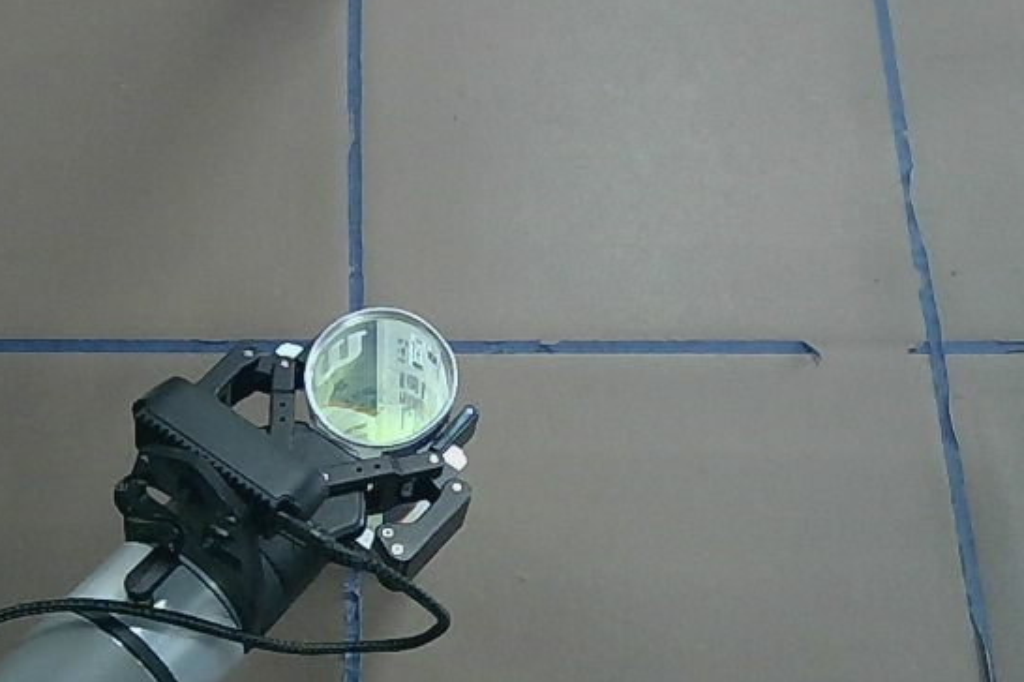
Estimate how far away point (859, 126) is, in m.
0.97
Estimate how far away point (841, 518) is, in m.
0.86
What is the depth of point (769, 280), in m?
0.92
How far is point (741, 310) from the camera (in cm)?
90.4
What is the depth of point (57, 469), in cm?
86.5
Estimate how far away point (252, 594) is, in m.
0.58
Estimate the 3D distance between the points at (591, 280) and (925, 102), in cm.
30.2
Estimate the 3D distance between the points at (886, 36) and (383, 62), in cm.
37.9
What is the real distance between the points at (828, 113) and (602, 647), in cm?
45.0
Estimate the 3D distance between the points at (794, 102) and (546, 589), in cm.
42.8
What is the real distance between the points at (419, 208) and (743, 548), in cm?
32.9
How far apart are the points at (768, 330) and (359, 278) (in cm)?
28.5
